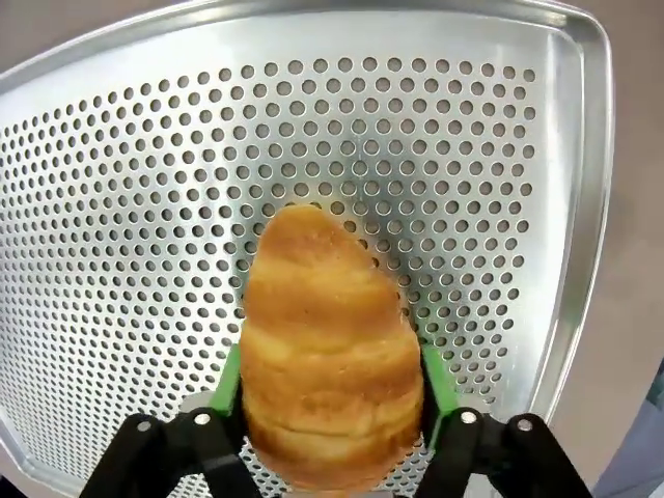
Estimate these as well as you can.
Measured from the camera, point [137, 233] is 14 centimeters away.
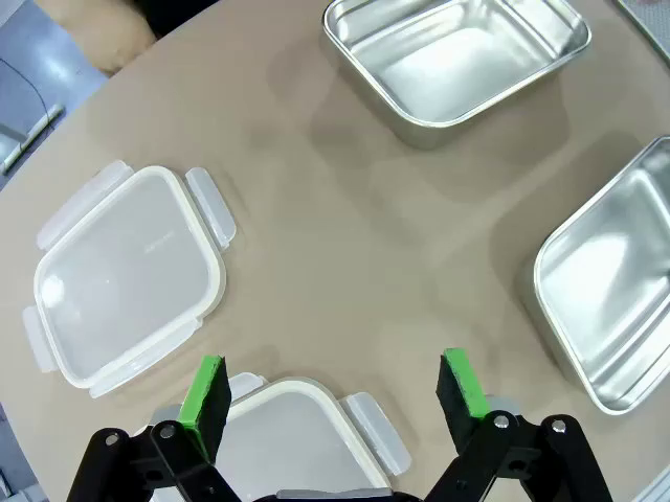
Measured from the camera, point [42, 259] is 27 centimeters away.
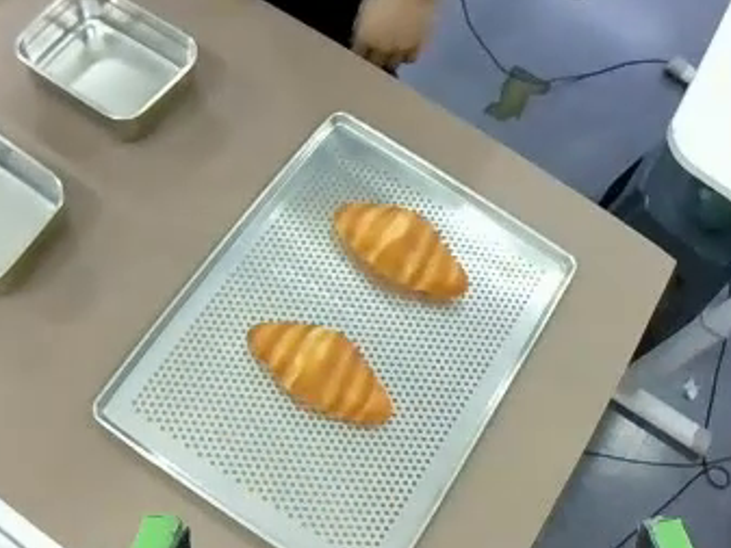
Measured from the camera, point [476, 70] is 202 centimeters away.
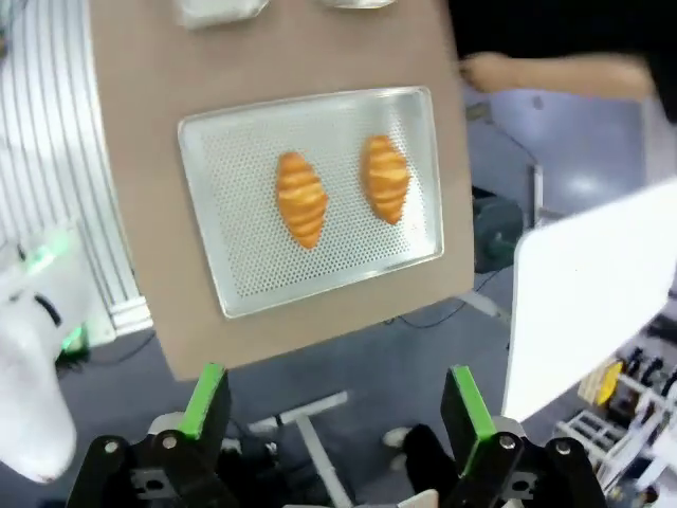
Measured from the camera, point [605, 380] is 259 centimeters away.
